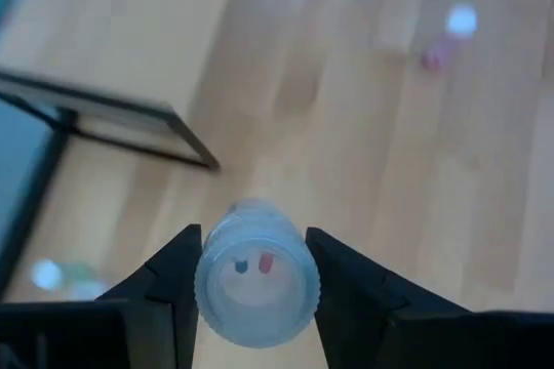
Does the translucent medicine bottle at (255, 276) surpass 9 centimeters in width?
No
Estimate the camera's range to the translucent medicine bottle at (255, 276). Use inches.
Close to 3.3 inches.
